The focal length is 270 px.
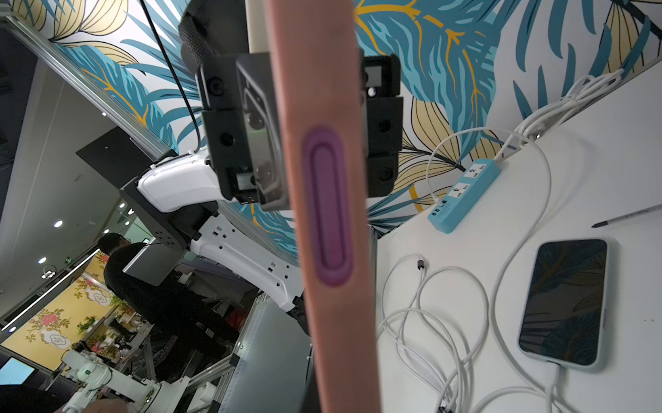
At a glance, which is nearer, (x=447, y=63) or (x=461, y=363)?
(x=461, y=363)

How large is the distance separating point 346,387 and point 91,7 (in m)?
0.854

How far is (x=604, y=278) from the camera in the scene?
0.939ft

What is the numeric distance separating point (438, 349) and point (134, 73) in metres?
0.830

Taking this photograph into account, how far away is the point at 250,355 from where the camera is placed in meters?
0.805

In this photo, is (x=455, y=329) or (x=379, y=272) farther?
(x=379, y=272)

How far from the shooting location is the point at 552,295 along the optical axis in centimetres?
31.6

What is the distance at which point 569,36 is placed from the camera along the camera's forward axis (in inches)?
19.62

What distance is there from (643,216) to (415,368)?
1.087 ft

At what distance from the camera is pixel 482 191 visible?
53.0 centimetres

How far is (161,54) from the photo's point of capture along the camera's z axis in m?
0.622

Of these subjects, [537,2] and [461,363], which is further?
[537,2]

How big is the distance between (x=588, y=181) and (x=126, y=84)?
0.941m

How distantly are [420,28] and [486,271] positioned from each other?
1.411 feet

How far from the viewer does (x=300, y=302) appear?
0.471 m

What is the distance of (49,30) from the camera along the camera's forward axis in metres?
0.635

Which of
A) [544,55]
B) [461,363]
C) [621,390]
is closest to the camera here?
[621,390]

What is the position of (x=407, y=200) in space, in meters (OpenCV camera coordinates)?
(0.204, -0.014, 0.723)

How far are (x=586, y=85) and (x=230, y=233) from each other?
0.699 meters

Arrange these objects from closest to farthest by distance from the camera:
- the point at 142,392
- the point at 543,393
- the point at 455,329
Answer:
the point at 543,393
the point at 455,329
the point at 142,392

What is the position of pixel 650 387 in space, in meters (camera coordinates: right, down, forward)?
(0.274, 0.145, 0.223)

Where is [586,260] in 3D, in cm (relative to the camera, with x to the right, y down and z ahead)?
(30.0, 6.0, 31.2)

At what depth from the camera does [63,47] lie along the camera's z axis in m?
0.649
